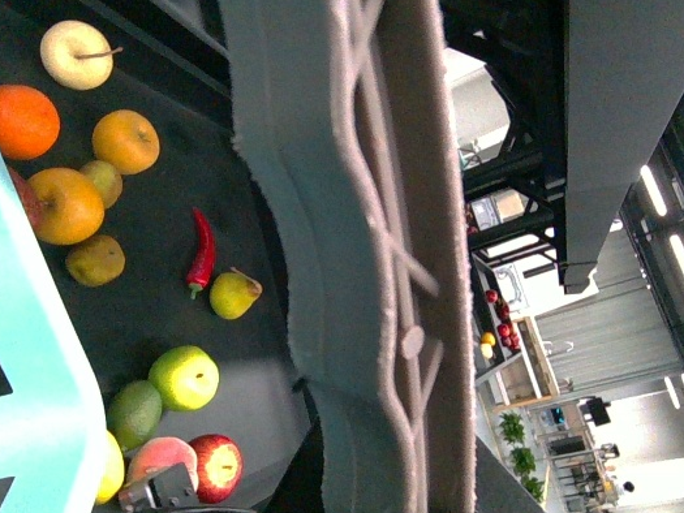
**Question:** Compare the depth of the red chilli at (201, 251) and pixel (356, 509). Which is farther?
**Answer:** the red chilli at (201, 251)

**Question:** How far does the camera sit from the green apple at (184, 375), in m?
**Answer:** 0.609 meters

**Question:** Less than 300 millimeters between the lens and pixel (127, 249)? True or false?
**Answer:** false

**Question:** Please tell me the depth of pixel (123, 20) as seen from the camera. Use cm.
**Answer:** 73.6 centimeters

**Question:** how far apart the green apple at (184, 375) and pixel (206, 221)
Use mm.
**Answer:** 304 millimeters

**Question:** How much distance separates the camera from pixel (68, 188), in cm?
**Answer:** 53.8 centimeters

